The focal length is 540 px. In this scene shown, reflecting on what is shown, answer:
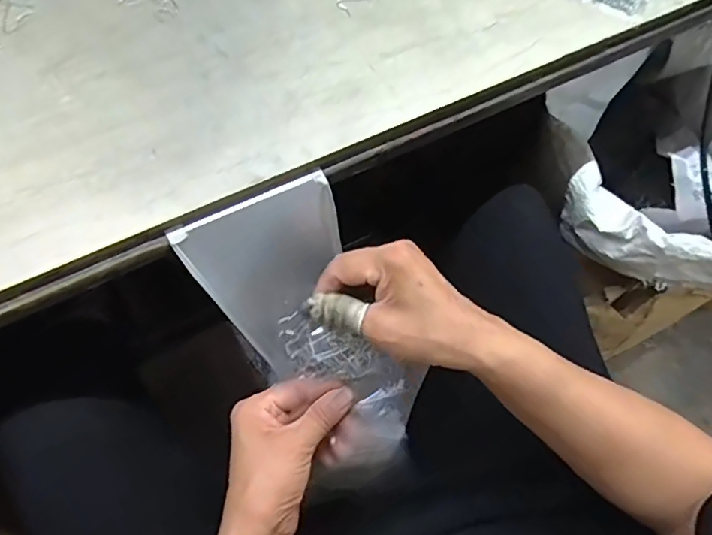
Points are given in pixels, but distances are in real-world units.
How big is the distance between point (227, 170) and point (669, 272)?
425mm

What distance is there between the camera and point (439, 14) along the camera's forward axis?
0.436 m

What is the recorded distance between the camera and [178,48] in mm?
416

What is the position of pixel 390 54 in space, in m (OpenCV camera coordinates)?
(0.027, -0.165, 0.419)

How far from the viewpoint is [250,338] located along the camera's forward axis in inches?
16.00

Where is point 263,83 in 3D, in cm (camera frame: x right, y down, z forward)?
(-7.0, -13.9, 40.8)

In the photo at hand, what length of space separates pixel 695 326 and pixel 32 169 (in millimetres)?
1255

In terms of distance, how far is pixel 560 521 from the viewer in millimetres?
448

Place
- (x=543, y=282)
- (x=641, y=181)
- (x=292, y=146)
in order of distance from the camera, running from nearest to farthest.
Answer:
(x=292, y=146), (x=543, y=282), (x=641, y=181)

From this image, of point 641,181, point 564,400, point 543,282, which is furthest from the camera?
point 641,181

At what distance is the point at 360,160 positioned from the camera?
403 mm

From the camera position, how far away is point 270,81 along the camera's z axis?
410mm

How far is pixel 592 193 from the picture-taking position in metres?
0.552

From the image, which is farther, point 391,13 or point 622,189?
point 622,189

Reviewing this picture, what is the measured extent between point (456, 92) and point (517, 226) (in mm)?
159

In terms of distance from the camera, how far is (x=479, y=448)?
19.03 inches

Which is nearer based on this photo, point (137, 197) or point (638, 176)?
point (137, 197)

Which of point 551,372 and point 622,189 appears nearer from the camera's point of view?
point 551,372

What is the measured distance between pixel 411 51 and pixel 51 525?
45.0 centimetres

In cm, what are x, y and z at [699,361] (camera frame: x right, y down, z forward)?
(74.7, 20.5, 117.4)

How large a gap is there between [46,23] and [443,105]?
31.0cm

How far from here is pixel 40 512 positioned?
0.402 m

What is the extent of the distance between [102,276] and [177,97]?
0.142m
